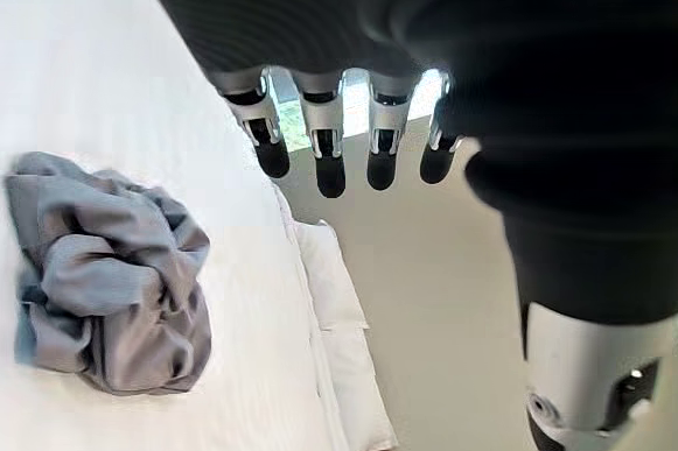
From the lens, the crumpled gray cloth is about 26.2 centimeters away.
